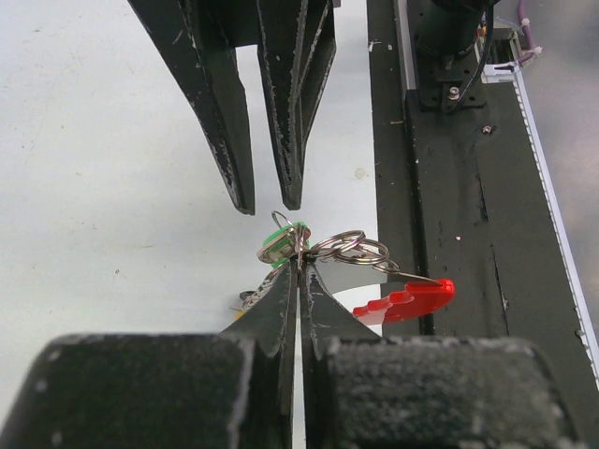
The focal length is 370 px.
camera distance: pixel column 241, row 181 less than pixel column 164, row 181? Write 1 for yes and 0 for no.
=> 1
How far does the camera sit from the red plastic tag at column 412, row 300? Answer in a sentence.
=> The range from the camera to the red plastic tag at column 412, row 300 is 18.5 cm.
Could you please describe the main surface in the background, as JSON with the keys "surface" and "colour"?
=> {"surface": "flat, lightly marked tabletop", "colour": "white or pale grey"}
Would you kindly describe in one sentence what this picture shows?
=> A dark gripper at the bottom of the view pinches a bunch of metal rings with red and green pieces attached, while a second pair of worn black jaws reaches in from the top.
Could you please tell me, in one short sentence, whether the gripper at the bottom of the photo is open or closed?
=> The gripper's fingertips are closed together.
How much is the distance from pixel column 164, row 181 to the red plastic tag at column 412, row 300? Answer in a sentence.
=> The estimated distance from the red plastic tag at column 412, row 300 to pixel column 164, row 181 is 29.8 cm.
